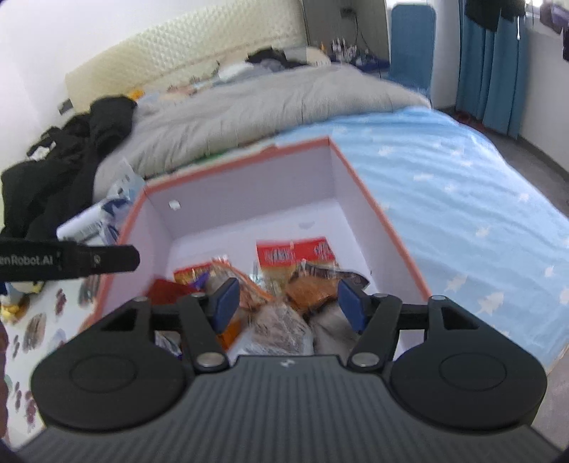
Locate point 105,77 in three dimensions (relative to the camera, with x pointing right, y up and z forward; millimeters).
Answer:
(-1284, 1004, 1309)

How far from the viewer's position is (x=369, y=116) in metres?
0.629

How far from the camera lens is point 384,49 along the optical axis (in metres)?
1.382

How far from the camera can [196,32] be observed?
135.3 cm

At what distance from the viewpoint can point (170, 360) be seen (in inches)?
2.05

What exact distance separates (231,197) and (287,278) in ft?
0.539

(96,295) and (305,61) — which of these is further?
(305,61)

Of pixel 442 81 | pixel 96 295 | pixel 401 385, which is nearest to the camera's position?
pixel 401 385

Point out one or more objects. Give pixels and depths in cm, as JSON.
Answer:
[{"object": "red packet", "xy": [295, 255], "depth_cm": 35.4}]

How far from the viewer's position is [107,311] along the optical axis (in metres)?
0.222

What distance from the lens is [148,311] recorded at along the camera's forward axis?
0.251ft

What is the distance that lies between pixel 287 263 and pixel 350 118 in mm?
463

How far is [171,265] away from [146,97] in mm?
922

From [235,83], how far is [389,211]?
83.4cm

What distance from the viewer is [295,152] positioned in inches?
14.84

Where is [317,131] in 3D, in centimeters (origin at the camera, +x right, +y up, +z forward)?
(7.0, 22.1, 62.5)

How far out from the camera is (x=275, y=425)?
0.037 metres

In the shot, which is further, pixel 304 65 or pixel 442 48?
pixel 442 48
